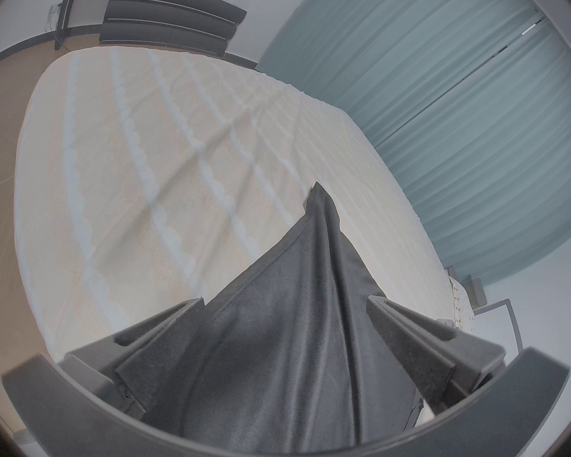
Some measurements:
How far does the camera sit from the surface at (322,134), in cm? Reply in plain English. 50.5 centimeters or so.
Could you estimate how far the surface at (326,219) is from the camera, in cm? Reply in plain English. Close to 29.3 centimeters.
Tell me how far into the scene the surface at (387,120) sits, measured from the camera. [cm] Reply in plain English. Roughly 112.7 centimeters.
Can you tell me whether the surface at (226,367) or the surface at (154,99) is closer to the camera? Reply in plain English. The surface at (226,367) is the nearer one.
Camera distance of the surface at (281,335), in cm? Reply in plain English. The depth is 17.3 centimeters.
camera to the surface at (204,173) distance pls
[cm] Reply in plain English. 19.7 centimeters or so.
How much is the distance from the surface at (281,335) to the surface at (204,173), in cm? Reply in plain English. Around 20.4 centimeters, point to point.
